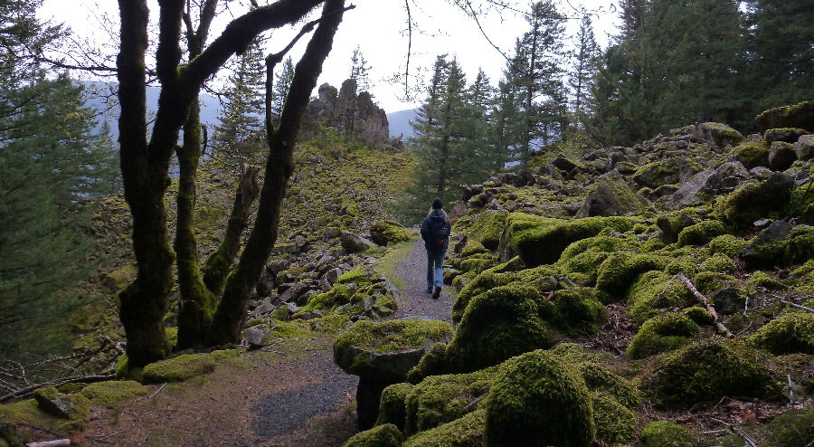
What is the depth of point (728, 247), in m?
4.289
